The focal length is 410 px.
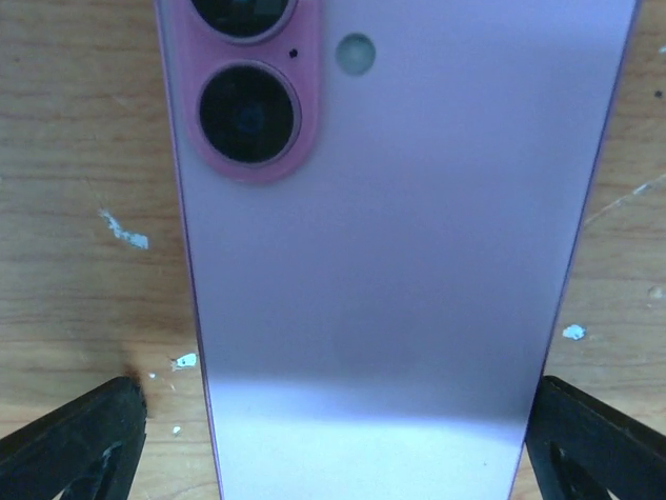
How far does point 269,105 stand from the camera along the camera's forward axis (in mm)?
63

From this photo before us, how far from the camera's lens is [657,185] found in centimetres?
7.8

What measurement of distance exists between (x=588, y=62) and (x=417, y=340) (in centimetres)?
5.5

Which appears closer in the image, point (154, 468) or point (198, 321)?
point (198, 321)

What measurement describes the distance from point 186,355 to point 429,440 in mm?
58

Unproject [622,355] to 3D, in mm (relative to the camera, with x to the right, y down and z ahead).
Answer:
(65, 24, 93)

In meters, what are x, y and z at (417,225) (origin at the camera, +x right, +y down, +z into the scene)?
(0.015, -0.004, 0.072)

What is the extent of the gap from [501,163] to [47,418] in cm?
8.8

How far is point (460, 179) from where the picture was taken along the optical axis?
6.9cm

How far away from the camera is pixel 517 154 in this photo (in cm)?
6.8

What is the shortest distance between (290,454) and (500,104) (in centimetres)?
8.5

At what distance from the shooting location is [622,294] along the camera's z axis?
87 mm

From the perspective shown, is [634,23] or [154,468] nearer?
[634,23]

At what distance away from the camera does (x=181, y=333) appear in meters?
0.089

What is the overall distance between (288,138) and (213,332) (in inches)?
1.62

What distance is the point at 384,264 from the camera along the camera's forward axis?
7.5 centimetres

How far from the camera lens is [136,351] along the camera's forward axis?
91 mm

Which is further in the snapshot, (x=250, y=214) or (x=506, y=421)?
(x=506, y=421)

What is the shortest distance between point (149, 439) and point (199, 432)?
1.3cm

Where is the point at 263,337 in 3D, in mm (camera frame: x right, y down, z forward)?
(-14, 17, 82)

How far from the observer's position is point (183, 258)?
83 millimetres
